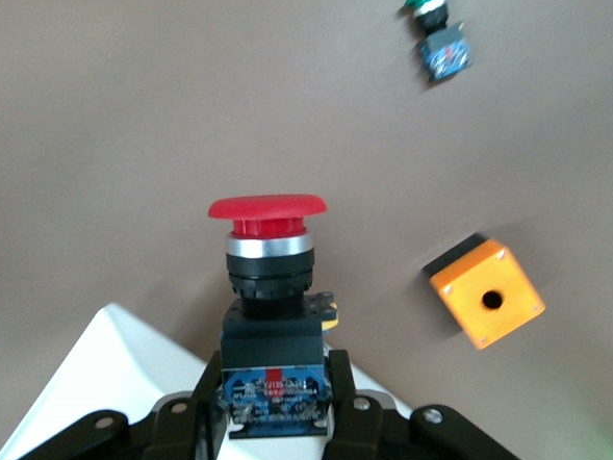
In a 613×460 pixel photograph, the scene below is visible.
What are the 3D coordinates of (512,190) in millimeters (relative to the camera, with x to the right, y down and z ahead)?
(215, -41, 418)

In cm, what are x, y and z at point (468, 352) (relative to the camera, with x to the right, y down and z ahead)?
(18.7, 14.0, 46.2)

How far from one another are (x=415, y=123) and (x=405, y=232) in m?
0.113

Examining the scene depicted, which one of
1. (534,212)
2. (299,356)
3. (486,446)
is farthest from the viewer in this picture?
(534,212)

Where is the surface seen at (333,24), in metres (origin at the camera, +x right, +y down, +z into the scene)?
(0.026, -0.197, 0.381)

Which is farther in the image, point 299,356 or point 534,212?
point 534,212

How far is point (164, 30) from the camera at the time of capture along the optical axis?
15.14 inches

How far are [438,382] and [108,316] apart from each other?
0.369m

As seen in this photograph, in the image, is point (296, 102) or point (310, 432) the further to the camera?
point (296, 102)

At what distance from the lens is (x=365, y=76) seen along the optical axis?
0.392m

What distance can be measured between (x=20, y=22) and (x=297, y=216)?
42.3 cm

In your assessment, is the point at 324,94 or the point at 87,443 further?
the point at 324,94

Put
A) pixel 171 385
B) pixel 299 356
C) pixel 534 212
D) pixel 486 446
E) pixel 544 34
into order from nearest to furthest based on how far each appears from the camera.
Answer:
pixel 486 446 < pixel 299 356 < pixel 171 385 < pixel 544 34 < pixel 534 212

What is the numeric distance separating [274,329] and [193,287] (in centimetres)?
34.2

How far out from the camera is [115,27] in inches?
15.12

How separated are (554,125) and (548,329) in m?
0.226

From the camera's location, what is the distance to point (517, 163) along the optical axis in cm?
41.1

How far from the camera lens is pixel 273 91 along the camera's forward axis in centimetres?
39.7

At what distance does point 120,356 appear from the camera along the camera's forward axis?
282 millimetres

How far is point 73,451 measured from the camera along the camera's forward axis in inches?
3.81

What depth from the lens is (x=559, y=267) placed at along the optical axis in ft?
1.435

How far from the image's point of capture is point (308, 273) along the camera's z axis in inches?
5.37

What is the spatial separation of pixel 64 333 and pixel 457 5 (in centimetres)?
54.6
